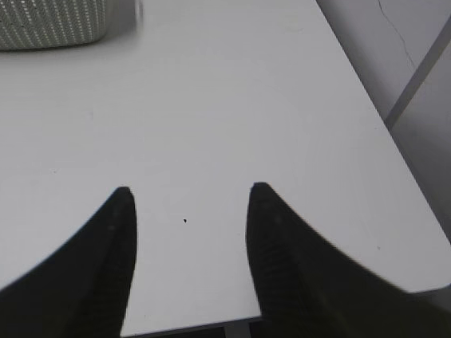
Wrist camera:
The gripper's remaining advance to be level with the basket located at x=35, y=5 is 0.377 meters.
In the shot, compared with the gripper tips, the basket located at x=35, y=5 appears higher.
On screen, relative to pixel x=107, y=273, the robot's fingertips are higher.
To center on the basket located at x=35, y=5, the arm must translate left.
